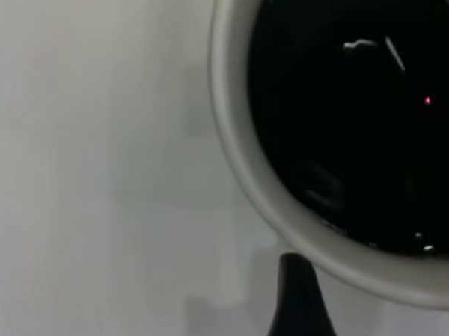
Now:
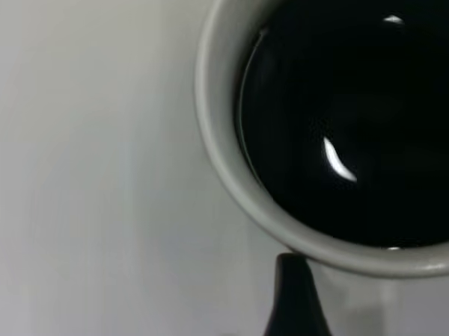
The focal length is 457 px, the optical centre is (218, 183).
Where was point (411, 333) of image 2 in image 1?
out of view
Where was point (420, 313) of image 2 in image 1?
out of view
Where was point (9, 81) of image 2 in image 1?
out of view
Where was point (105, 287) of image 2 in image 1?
out of view
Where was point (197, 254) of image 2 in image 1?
out of view
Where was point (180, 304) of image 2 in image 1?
out of view
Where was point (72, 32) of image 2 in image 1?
out of view
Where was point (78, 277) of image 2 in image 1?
out of view
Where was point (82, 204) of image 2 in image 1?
out of view
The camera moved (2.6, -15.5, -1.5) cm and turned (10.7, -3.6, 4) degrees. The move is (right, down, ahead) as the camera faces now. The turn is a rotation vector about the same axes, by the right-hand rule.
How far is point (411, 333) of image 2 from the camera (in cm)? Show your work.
Same point in image 1: out of view, so can't triangulate
Depth ≈ 17.9 cm
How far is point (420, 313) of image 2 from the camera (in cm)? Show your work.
Same point in image 1: out of view, so can't triangulate
Depth ≈ 17.9 cm
